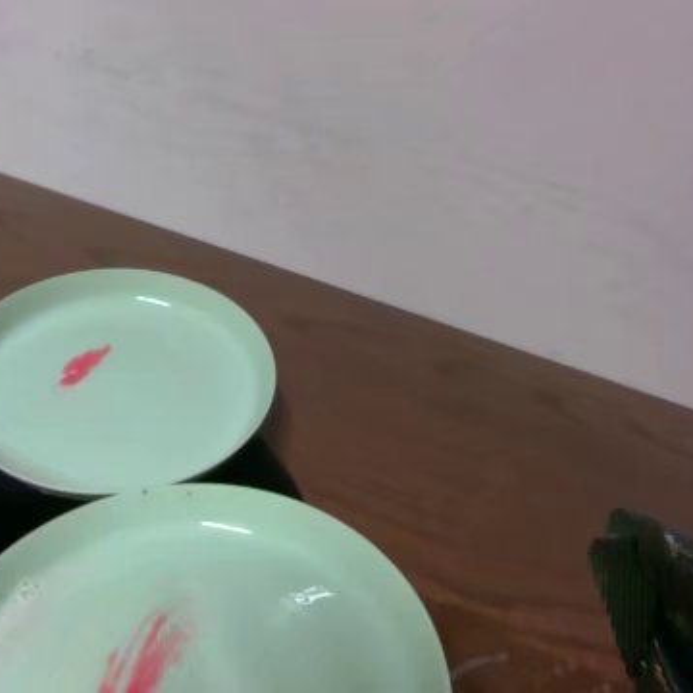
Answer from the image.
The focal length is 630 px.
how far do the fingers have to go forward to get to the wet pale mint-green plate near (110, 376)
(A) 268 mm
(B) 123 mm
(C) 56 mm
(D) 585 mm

A

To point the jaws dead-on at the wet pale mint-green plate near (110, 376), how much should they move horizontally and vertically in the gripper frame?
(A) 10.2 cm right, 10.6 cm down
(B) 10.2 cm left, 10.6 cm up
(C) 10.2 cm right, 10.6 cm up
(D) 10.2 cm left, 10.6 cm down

D

